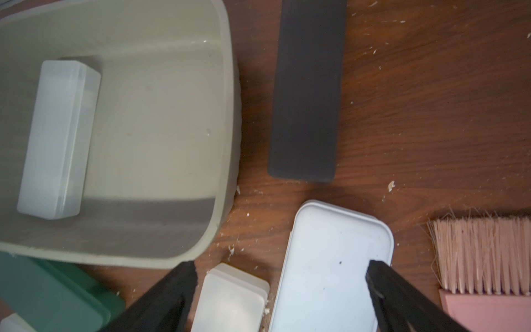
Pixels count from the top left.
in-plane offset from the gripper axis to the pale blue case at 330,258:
Right by 5.3 cm and down by 5.8 cm.
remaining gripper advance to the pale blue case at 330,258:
5.6 cm.
